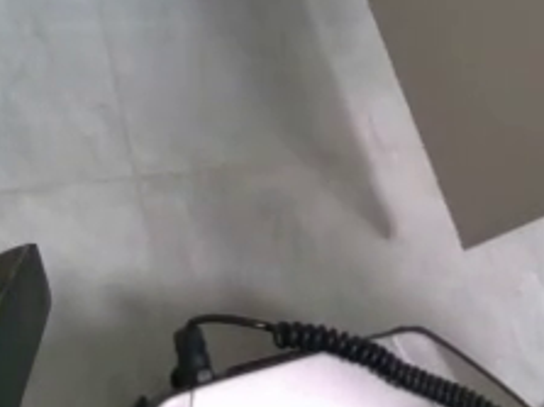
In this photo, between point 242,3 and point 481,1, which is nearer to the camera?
point 481,1

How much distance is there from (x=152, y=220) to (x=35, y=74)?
7.42 inches

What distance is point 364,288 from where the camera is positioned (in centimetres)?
89.6

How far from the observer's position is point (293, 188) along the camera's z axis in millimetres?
900

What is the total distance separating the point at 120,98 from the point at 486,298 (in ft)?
1.584

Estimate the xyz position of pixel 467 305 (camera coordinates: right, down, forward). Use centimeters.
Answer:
(23.2, 12.3, 93.6)

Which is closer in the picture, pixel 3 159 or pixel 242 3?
pixel 3 159

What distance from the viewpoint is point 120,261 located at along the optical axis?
2.643 feet

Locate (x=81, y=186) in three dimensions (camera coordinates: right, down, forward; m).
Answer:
(-0.194, -0.015, 0.815)

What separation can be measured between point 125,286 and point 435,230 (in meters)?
0.378

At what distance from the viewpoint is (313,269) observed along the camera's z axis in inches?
34.70

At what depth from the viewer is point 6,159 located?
79.6 centimetres

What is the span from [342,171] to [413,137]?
4.37 inches

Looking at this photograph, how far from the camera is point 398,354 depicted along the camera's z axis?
0.613 m

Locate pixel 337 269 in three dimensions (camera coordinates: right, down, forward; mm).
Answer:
(73, 76, 891)

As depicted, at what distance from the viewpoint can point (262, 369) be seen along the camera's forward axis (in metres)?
0.568

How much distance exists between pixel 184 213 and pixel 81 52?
7.81 inches

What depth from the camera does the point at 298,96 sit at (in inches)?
36.88

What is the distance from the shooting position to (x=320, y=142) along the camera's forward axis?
93.0 cm

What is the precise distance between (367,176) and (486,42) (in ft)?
0.778

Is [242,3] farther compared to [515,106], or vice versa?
[242,3]
